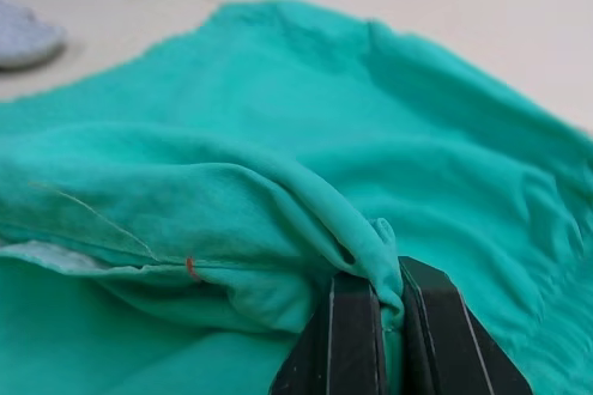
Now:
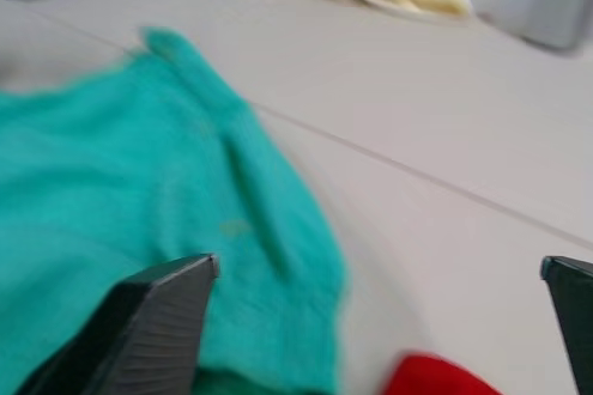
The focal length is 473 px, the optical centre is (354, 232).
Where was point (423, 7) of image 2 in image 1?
out of view
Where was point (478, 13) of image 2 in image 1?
out of view
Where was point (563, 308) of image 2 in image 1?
on the gripper
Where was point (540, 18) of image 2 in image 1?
out of view
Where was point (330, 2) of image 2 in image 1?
out of view
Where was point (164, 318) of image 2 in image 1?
on the gripper
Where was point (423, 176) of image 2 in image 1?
out of view
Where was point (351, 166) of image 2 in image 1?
hidden
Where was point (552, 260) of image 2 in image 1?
on the gripper
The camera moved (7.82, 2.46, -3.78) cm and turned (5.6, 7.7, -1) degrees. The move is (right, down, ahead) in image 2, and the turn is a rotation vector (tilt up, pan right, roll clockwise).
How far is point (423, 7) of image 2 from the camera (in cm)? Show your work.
Match in image 1: out of view, so can't triangulate
Depth ≈ 61.2 cm
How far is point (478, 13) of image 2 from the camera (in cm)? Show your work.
Match in image 1: out of view, so can't triangulate
Depth ≈ 62.8 cm
